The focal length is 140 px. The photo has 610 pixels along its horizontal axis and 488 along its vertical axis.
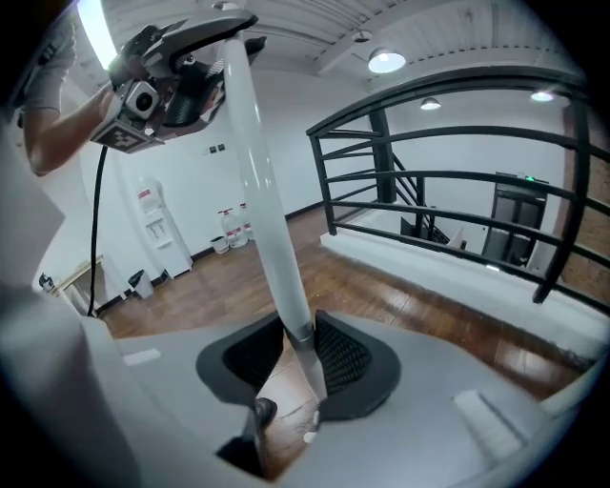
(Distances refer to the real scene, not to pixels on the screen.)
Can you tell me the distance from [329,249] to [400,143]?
5.654 metres

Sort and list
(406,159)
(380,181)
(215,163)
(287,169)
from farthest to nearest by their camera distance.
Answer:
(406,159) → (287,169) → (215,163) → (380,181)

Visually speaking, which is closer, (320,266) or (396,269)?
(396,269)

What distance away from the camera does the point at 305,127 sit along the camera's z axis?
2235 millimetres

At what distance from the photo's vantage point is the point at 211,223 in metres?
1.878

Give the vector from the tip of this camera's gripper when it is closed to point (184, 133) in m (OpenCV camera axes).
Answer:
(-0.122, -0.170, 0.005)

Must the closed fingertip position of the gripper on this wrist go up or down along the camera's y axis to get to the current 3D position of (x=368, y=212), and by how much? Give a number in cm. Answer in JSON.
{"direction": "up", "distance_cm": 38.5}

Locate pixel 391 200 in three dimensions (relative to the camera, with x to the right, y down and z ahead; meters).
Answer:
(1.180, -0.513, 1.675)

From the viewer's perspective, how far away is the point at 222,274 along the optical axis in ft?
4.310

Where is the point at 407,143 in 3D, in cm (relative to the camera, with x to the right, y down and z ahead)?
(377.4, -342.2, 385.5)

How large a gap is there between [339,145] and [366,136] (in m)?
1.775

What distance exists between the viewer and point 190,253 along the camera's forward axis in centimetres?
179.0

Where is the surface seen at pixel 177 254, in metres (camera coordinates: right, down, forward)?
(-1.546, 0.191, 1.478)

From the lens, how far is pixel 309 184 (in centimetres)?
259.0

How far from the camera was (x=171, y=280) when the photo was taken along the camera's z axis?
4.753 feet

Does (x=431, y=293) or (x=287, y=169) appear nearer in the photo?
(x=431, y=293)

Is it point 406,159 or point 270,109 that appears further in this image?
point 406,159

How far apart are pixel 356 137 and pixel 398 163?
1013 millimetres

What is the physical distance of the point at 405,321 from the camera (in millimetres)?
513

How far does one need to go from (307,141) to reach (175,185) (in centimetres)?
224.7

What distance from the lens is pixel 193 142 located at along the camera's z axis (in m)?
1.477

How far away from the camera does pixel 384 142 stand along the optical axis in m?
0.582

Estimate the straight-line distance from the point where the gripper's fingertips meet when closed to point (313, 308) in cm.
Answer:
71.6

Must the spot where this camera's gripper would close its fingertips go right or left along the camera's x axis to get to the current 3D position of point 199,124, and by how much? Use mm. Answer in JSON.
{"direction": "left", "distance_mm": 98}

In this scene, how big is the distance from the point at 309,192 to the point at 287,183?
0.476 meters

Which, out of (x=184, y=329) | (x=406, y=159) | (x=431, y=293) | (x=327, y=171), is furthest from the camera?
(x=406, y=159)

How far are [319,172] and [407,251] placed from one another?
845 millimetres
